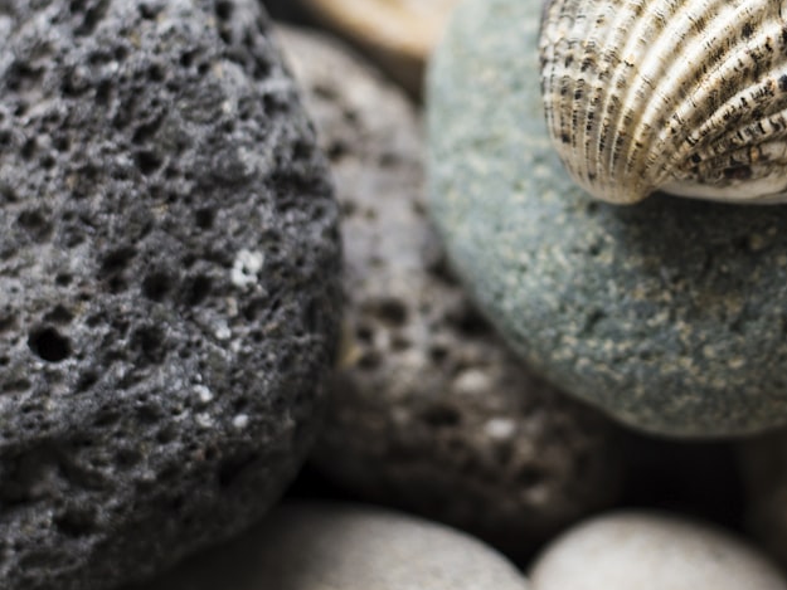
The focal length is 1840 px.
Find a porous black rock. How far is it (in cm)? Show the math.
Pixel: (433, 345)
Opposite edges: (294, 28), (520, 552)
Span in pixels = sqrt((520 - 294)^2 + (552 - 28)^2) = 571 px
True span ≈ 4.6 cm
Depth = focal length * true span / span in pixels = 1840 * 4.6 / 571 = 14.8 cm
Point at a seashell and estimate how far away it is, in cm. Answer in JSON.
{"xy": [743, 24], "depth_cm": 12.4}
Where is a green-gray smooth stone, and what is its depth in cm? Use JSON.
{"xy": [781, 264], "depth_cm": 13.2}
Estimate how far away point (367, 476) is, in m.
0.148
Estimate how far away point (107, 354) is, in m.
0.125
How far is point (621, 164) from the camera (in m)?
0.124
